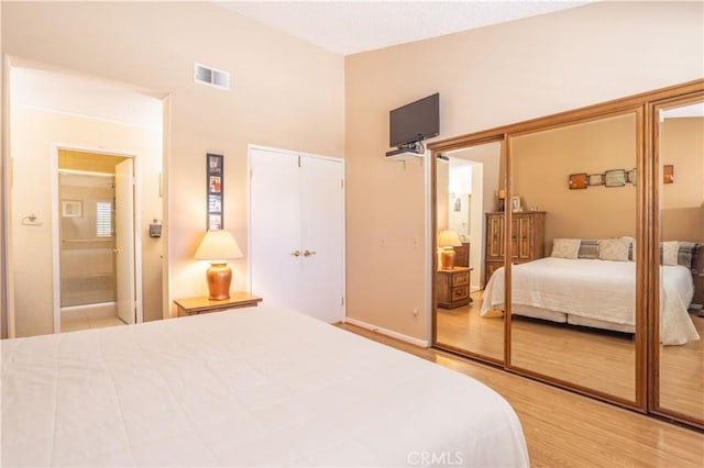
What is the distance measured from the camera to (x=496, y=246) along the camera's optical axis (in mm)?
3277

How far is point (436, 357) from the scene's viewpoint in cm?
350

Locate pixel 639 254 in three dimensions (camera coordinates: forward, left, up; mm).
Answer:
(2430, -2014, -142)

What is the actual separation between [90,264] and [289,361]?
5.40 metres

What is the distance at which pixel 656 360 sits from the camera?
2.36 m

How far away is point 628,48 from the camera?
2400mm

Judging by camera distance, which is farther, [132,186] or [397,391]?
[132,186]

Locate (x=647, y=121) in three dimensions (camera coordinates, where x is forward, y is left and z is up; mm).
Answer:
(2357, -2006, 766)

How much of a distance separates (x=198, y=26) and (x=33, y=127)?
2269mm

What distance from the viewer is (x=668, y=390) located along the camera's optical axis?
7.64ft

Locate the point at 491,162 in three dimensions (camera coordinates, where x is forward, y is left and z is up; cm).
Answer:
(331, -133, 69)

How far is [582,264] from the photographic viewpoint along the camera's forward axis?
2.80 metres

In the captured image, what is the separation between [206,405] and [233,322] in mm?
1029

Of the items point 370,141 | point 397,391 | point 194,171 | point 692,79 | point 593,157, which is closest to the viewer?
point 397,391

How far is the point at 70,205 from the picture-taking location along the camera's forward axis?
16.8ft

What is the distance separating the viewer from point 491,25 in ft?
10.3

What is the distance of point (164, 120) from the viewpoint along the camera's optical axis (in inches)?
134

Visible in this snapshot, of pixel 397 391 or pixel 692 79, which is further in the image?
pixel 692 79

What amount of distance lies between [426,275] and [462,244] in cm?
50

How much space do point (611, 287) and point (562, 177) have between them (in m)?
0.93

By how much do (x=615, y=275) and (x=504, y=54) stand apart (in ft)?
6.73

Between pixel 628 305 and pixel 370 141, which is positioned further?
pixel 370 141

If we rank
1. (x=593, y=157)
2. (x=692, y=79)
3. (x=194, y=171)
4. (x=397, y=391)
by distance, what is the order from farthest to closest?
1. (x=194, y=171)
2. (x=593, y=157)
3. (x=692, y=79)
4. (x=397, y=391)
